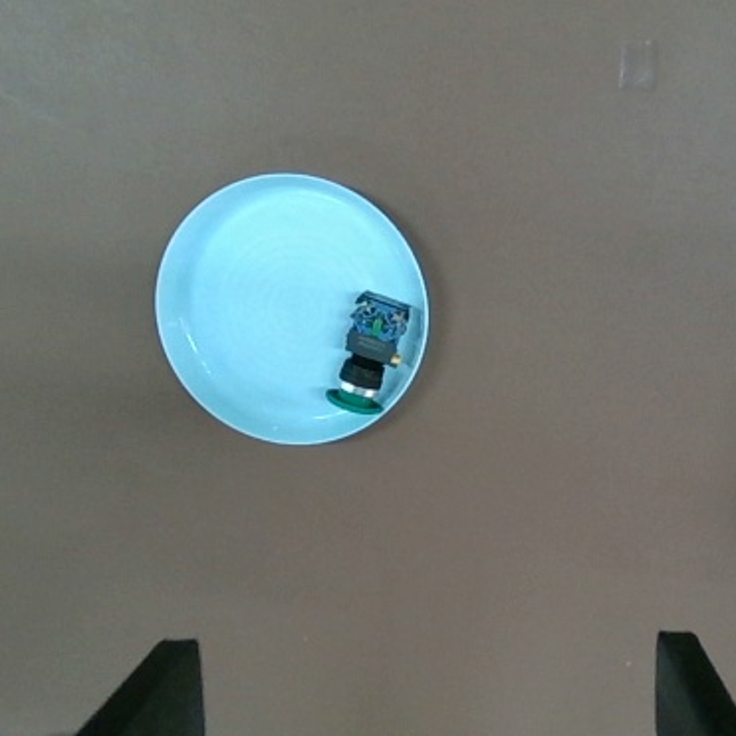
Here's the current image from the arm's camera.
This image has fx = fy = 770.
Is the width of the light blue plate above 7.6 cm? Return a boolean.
True
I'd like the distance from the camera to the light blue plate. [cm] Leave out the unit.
52.0
